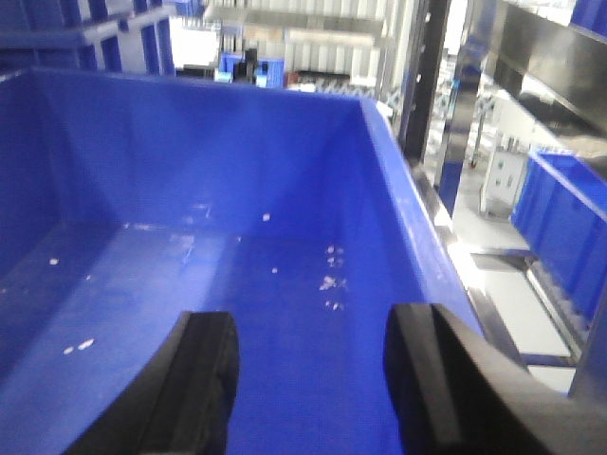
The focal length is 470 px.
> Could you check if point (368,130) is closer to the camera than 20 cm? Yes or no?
No.
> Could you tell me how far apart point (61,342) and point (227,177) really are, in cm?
22.2 cm.
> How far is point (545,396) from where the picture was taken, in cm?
7.4 cm.
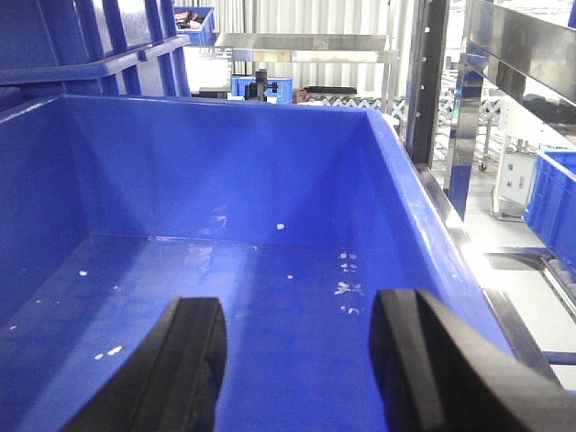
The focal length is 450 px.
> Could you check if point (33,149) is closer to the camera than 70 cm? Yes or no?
Yes.
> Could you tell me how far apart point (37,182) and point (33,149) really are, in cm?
3.2 cm.
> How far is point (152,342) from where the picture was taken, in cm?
9.3 cm.
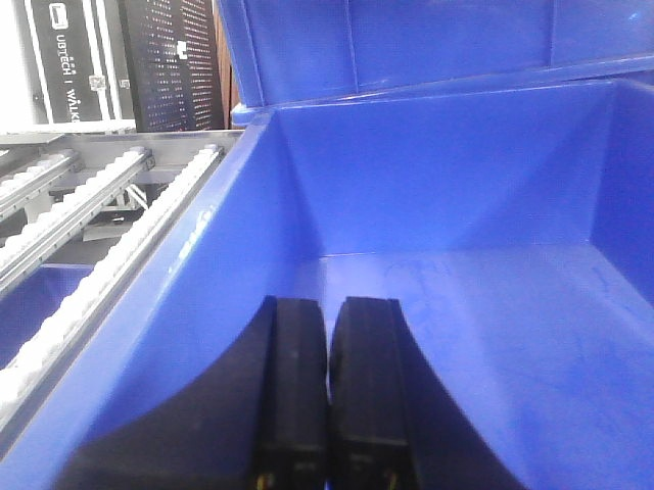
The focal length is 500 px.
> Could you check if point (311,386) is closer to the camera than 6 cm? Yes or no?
No.
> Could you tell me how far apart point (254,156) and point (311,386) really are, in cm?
29.6 cm.
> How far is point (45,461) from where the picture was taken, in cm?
12.1 cm.
